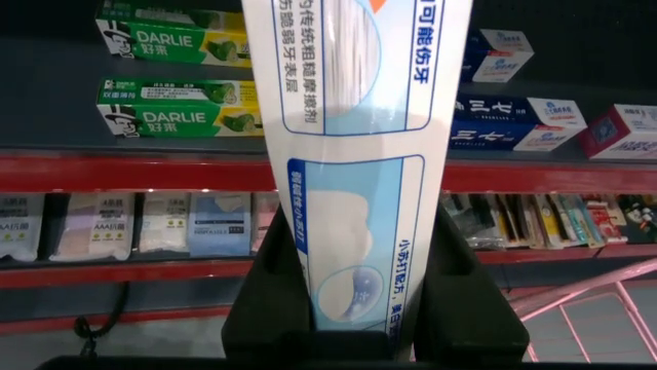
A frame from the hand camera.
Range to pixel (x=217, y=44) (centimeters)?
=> around 36.9 centimeters
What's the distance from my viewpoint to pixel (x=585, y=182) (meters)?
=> around 0.449 meters
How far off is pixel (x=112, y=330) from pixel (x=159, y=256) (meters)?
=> around 0.532 meters
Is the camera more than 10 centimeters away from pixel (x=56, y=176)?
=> yes
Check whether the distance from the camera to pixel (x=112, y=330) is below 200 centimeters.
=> yes
